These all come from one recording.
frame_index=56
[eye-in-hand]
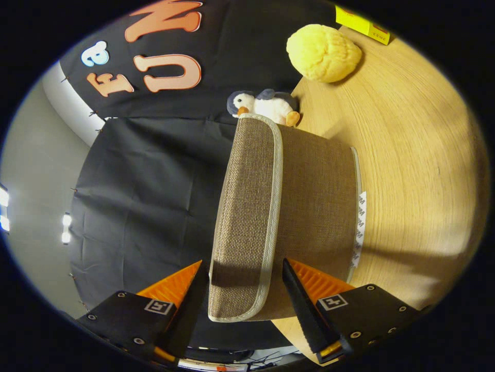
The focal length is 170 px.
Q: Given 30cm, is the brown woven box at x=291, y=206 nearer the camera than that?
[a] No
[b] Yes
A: [b] Yes
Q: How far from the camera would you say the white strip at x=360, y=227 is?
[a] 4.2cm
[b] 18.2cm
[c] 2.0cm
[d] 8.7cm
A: [b] 18.2cm
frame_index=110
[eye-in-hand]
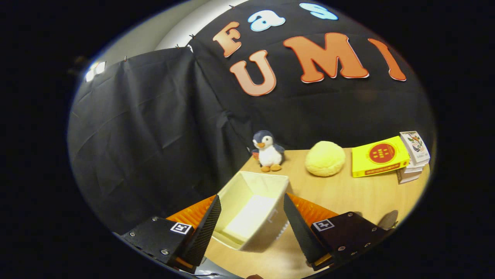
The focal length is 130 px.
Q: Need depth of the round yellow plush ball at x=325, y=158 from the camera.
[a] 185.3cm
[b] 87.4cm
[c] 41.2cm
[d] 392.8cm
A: [c] 41.2cm
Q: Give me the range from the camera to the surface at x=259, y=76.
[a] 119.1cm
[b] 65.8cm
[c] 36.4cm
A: [b] 65.8cm
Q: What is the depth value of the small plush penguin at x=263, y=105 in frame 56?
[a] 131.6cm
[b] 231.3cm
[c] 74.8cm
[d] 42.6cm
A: [d] 42.6cm
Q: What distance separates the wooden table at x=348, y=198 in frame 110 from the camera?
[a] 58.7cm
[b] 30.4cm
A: [b] 30.4cm
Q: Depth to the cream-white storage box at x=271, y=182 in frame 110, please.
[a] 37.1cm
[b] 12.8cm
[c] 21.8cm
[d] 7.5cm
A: [a] 37.1cm
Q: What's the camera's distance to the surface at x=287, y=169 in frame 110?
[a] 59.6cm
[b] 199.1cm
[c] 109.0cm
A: [a] 59.6cm
